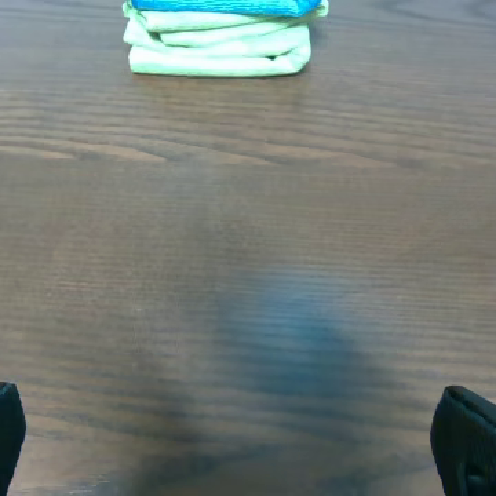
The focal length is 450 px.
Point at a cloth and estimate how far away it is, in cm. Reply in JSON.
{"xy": [190, 29], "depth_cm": 35.0}
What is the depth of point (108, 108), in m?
0.338
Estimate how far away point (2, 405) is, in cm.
8.7
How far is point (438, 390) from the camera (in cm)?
21.0
